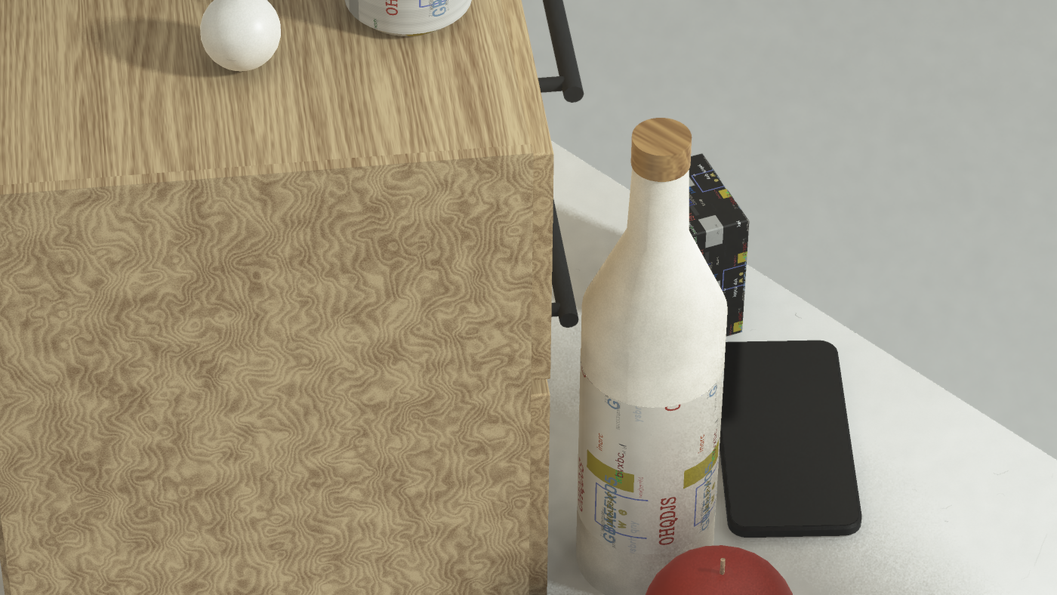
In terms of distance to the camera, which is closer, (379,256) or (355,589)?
(379,256)

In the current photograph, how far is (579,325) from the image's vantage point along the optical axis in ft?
6.966

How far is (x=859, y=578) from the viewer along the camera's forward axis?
1971mm

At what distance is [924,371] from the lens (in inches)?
120.48

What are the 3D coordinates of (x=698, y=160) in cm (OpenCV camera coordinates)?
(10.0, -8.1, 210.0)

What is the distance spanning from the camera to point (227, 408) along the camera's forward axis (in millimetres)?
1810

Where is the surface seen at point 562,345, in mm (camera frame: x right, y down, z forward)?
(20, 28, 2110)

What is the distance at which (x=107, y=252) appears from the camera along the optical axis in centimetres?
173.0

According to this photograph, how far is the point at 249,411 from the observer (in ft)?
5.947

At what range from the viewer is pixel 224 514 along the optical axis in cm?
186.0

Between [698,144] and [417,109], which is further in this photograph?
[698,144]

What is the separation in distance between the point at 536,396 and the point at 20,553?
28.2 cm

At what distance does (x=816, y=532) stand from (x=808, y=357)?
139mm

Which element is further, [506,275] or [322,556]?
[322,556]

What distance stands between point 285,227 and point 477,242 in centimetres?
9.6

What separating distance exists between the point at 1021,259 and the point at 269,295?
1.516m

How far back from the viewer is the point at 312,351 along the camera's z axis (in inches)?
70.51

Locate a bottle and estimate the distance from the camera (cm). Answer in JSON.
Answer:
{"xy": [649, 380], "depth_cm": 184.2}
